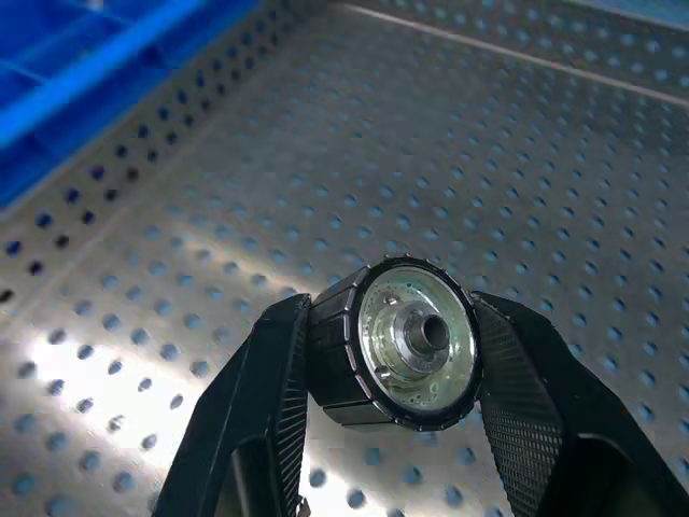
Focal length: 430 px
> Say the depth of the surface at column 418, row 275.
95 mm
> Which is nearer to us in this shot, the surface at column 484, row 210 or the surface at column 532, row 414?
the surface at column 532, row 414
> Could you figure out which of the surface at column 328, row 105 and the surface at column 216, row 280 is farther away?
the surface at column 328, row 105
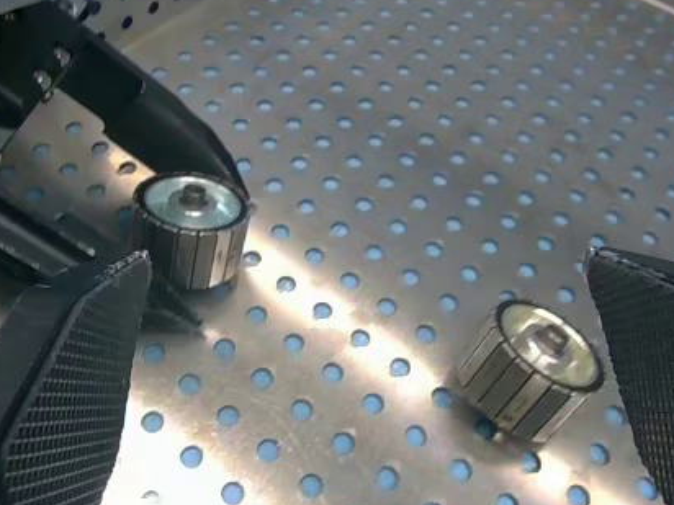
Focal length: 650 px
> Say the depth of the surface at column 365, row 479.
192 mm
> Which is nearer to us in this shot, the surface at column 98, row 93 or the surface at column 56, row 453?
the surface at column 56, row 453
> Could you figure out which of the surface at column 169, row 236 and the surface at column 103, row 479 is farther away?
the surface at column 169, row 236
